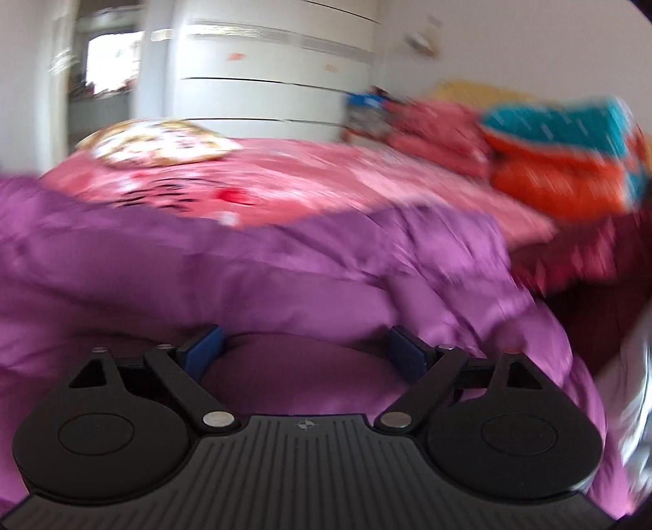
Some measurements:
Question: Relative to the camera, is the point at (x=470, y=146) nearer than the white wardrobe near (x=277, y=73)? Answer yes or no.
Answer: yes

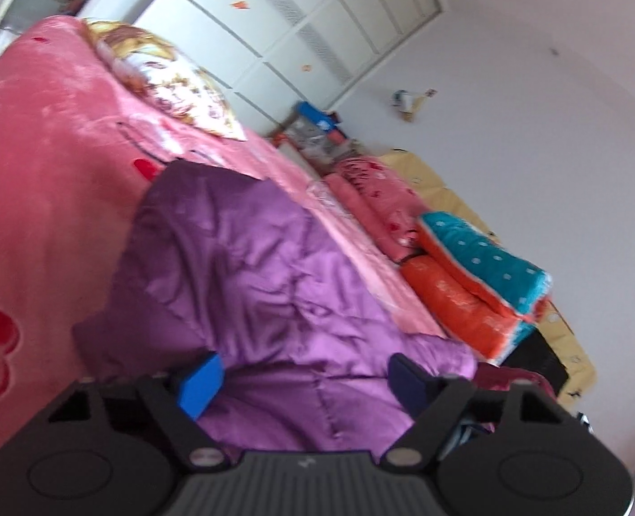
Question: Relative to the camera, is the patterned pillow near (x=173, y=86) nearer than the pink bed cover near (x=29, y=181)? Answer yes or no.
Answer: no

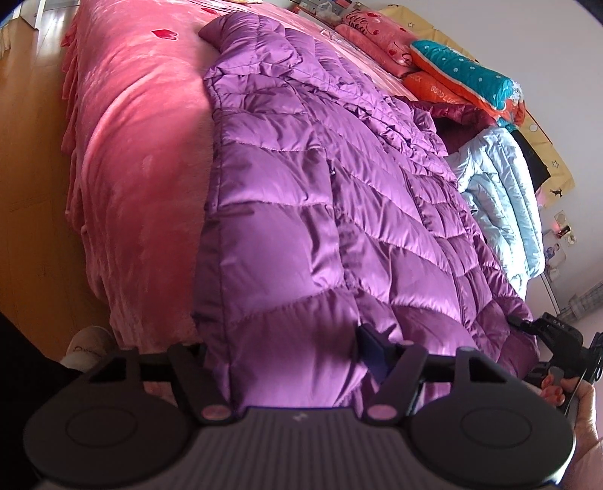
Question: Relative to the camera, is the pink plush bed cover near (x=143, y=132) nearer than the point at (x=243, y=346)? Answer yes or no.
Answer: no

